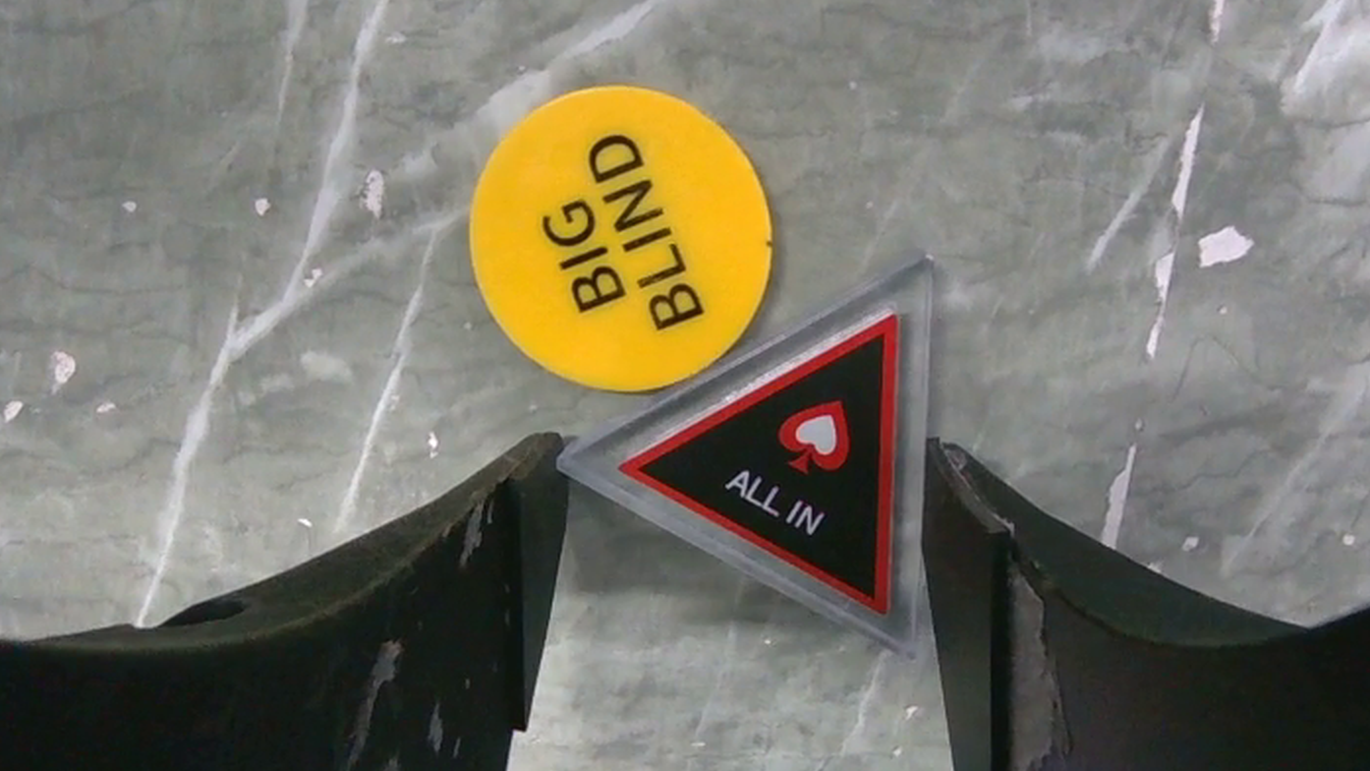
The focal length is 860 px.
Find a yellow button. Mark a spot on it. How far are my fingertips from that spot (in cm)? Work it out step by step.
Where the fingertips would meet: at (751, 461), depth ≈ 14.9 cm
Yellow button: at (620, 244), depth ≈ 14.1 cm
Ahead = object depth − fingertip depth = 14.1 − 14.9 = -0.8 cm
Right of the fingertips ≈ -2.1 cm
Down from the fingertips ≈ -3.7 cm
Distance = √(ahead² + right² + down²) = √((-0.8)² + (-2.1)² + (-3.7)²) = 4.3 cm
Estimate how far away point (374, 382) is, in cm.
15.1
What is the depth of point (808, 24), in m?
0.138
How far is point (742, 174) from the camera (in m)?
0.139
